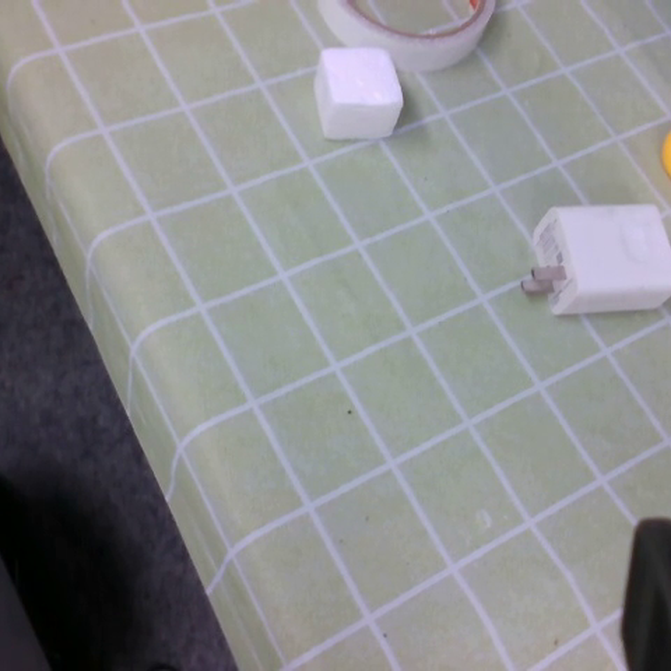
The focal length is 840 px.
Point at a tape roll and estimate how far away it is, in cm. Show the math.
Position in the image: (439, 49)
Opposite edges: (336, 35), (481, 35)
Apparent span = 481 - 336 = 145 px
True span: about 7.3 cm
Distance from the camera = focal length * true span / apparent span = 840 * 7.3 / 145 = 42.3 cm
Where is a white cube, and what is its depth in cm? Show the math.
Position in the image: (355, 83)
Opposite edges: (359, 48), (359, 139)
Apparent span = 139 - 48 = 91 px
True span: about 4.0 cm
Distance from the camera = focal length * true span / apparent span = 840 * 4.0 / 91 = 36.9 cm
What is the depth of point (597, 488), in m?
0.36
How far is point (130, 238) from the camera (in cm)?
35.7
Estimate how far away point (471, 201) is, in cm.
40.1
